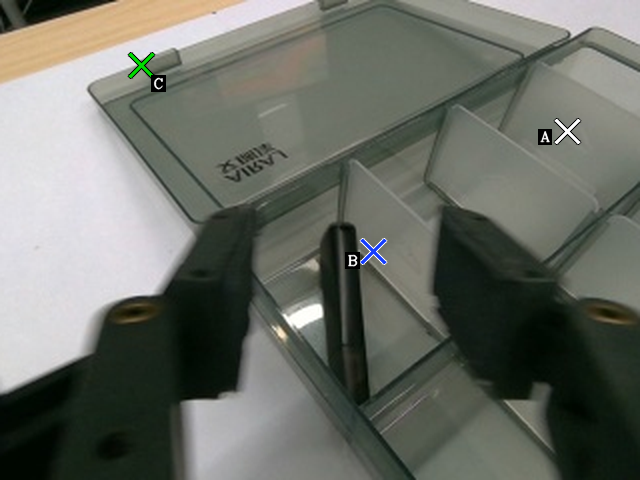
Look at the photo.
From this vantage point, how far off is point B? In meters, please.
0.155 m
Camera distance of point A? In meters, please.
0.177 m
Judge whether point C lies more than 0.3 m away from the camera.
no
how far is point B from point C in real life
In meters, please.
0.164 m
